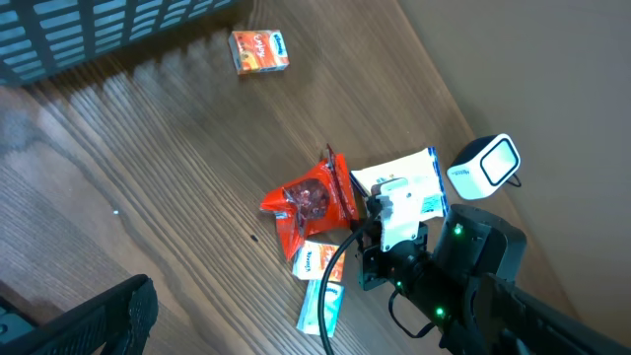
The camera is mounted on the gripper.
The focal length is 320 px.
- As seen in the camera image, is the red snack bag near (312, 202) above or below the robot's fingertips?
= above
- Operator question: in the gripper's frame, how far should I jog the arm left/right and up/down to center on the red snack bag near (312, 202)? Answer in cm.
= 0.5 to the left; 14.9 down
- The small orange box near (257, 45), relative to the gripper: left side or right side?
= left
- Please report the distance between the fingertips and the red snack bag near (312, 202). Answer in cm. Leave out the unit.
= 34.1
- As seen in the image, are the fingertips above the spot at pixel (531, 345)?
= yes
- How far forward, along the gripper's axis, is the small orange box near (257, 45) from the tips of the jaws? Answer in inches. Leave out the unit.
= 15.8
